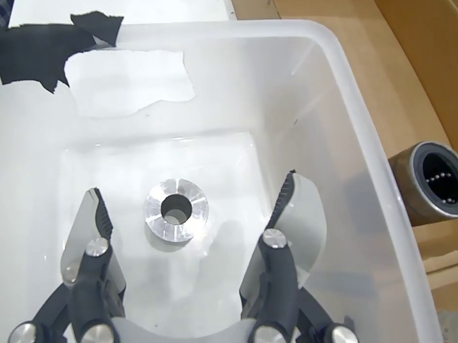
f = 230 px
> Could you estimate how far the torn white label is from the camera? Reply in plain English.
The torn white label sits about 0.138m away.
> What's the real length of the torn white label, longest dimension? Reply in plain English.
Best guess, 0.069m.
